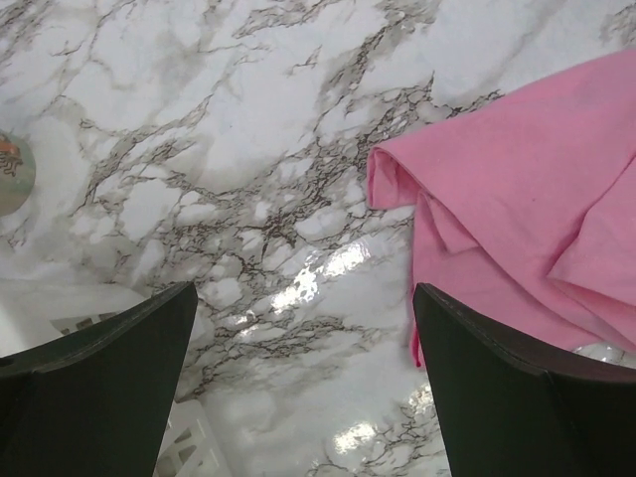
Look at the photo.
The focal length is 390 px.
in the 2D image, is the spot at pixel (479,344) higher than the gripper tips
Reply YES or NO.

NO

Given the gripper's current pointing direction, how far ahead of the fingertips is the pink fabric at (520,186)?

0.115m

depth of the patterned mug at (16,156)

0.318m

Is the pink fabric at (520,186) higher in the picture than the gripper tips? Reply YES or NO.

YES

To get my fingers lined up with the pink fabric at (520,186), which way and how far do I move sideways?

right: 0.141m

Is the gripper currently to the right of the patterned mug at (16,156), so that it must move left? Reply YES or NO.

YES

